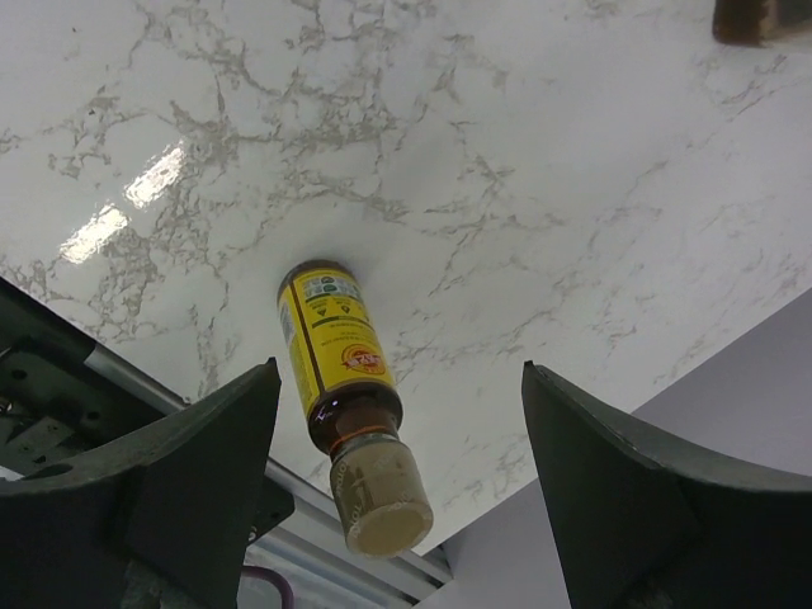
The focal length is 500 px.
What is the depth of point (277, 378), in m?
0.149
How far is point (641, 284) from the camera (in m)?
0.344
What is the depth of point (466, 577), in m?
0.465
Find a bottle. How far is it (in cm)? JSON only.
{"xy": [350, 400], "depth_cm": 18.0}
